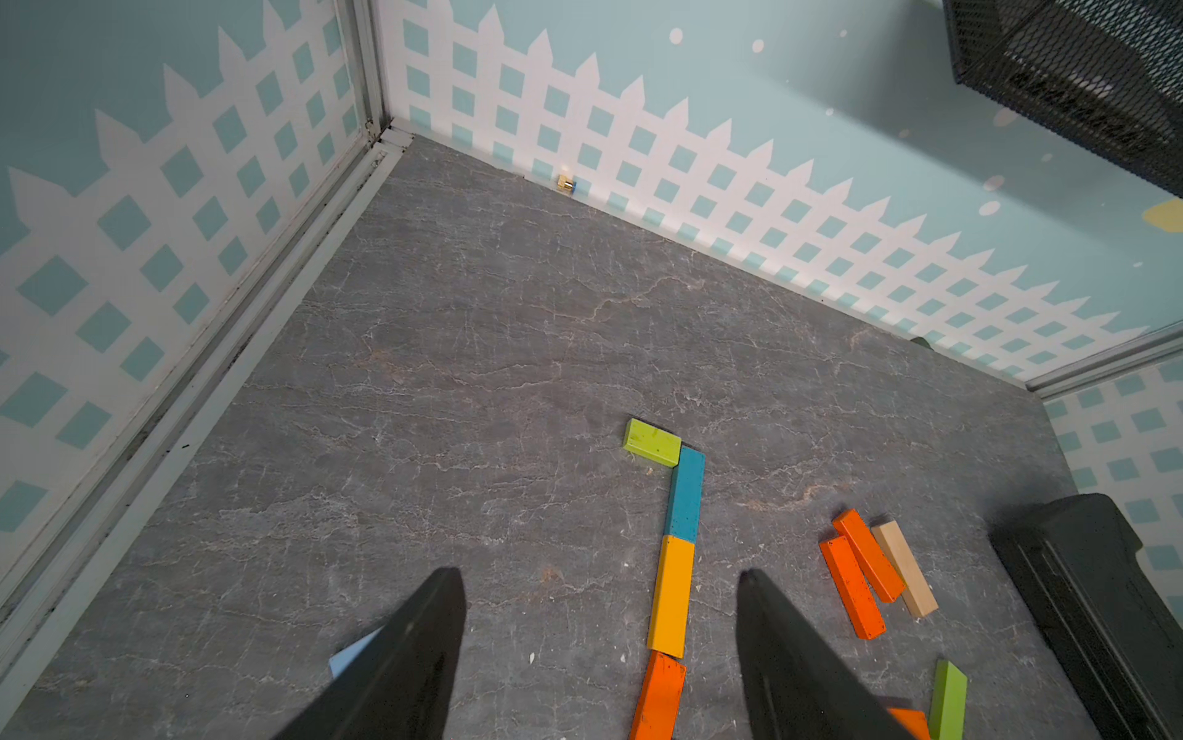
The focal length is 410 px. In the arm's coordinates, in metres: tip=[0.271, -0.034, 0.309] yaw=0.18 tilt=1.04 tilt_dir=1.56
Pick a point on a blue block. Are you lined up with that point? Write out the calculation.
Blue block: at (684, 510)
Where the gripper would land if lowered vertically: (486, 613)
Offset right in the image ≈ 0.183 m
Offset up in the image ≈ 0.086 m
Image right, in the arm's axes = (cos(yaw), sin(yaw)) = (cos(0.18), sin(0.18)) = (0.984, 0.179)
Image up, in the arm's axes = (-sin(yaw), cos(yaw)) = (-0.179, 0.984)
Move = offset right × image right + offset up × image up = 0.183 × (0.984, 0.179) + 0.086 × (-0.179, 0.984) = (0.165, 0.117) m
Target = tip + move = (0.271, -0.034) + (0.165, 0.117) = (0.436, 0.083) m
Length of the move = √(0.165² + 0.117²) = 0.202 m
Lined up (within 0.02 m)? 0.202 ≥ 0.02, so no
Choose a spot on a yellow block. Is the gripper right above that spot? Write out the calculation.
Yellow block: at (671, 594)
Where the gripper would land if lowered vertically: (486, 613)
Offset right in the image ≈ 0.162 m
Offset up in the image ≈ 0.014 m
Image right, in the arm's axes = (cos(yaw), sin(yaw)) = (cos(0.18), sin(0.18)) = (0.984, 0.179)
Image up, in the arm's axes = (-sin(yaw), cos(yaw)) = (-0.179, 0.984)
Move = offset right × image right + offset up × image up = 0.162 × (0.984, 0.179) + 0.014 × (-0.179, 0.984) = (0.157, 0.043) m
Target = tip + move = (0.271, -0.034) + (0.157, 0.043) = (0.428, 0.009) m
Length of the move = √(0.157² + 0.043²) = 0.163 m
Lined up (within 0.02 m)? 0.163 ≥ 0.02, so no
